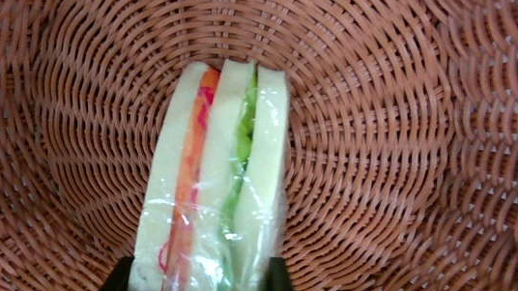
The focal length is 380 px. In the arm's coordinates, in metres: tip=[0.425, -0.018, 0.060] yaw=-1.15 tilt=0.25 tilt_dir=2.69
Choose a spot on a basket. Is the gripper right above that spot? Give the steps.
Basket: at (397, 22)
Where the gripper would land: (203, 274)
Error right in the image ≈ 0.077 m
Error up in the image ≈ 0.104 m
Image right, in the arm's axes = (cos(yaw), sin(yaw)) = (cos(-1.15), sin(-1.15)) = (0.408, -0.913)
Image up, in the arm's axes = (-sin(yaw), cos(yaw)) = (0.913, 0.408)
Move = error right × image right + error up × image up = 0.077 × (0.408, -0.913) + 0.104 × (0.913, 0.408) = (0.126, -0.028) m
Goal = tip + move = (0.425, -0.018) + (0.126, -0.028) = (0.551, -0.046) m
Length of the move = √(0.126² + (-0.028)²) = 0.129 m
Lined up (within 0.02 m)? 0.129 ≥ 0.02, so no
